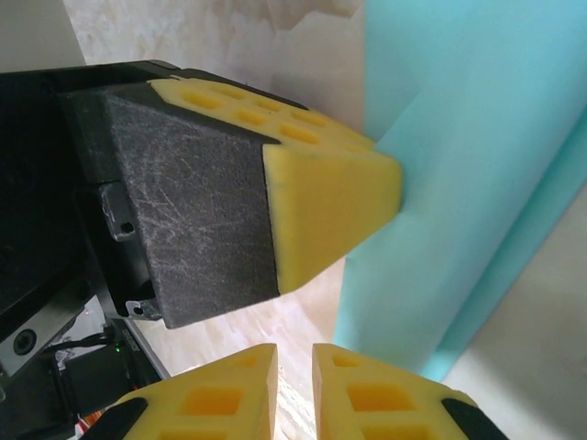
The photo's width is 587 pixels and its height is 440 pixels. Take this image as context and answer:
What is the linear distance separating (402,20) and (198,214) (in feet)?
0.225

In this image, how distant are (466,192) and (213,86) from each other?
69mm

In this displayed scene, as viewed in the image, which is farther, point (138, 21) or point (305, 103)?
point (138, 21)

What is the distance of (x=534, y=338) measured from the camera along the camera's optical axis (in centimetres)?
7.9

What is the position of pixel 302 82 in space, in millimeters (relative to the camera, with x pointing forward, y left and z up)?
(119, -3, 47)

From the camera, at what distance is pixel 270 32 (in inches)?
4.97

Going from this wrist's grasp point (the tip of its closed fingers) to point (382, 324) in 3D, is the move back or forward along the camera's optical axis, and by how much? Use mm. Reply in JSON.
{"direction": "forward", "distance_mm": 19}

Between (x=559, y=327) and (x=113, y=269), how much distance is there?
4.08 inches

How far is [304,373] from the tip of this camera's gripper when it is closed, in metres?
0.065

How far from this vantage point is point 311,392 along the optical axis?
151 mm

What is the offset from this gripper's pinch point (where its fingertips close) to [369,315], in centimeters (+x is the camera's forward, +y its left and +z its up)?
(2.2, -2.3, 0.6)

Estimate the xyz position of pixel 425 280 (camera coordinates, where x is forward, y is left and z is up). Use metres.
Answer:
(0.097, -0.035, -0.015)

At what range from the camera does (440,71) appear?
8.3 centimetres

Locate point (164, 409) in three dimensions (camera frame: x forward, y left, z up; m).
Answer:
(0.060, 0.022, -0.031)

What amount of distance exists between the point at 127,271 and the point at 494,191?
91 millimetres

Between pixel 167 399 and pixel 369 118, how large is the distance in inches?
3.30

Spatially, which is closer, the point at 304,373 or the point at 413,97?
the point at 413,97

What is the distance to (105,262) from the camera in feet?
0.293

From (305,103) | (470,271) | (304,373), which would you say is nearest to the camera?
(470,271)

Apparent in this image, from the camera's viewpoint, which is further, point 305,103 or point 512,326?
point 305,103

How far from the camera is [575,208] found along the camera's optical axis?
6.9cm

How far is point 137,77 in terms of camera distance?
0.331 ft

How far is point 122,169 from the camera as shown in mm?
68

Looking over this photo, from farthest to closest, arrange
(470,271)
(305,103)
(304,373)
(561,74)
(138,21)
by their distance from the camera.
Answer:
1. (138,21)
2. (304,373)
3. (305,103)
4. (470,271)
5. (561,74)

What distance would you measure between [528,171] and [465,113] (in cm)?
1.9

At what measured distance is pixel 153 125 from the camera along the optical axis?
0.065m

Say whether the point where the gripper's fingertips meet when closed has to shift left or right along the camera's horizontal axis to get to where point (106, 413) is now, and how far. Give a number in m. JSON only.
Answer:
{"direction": "left", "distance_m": 0.031}
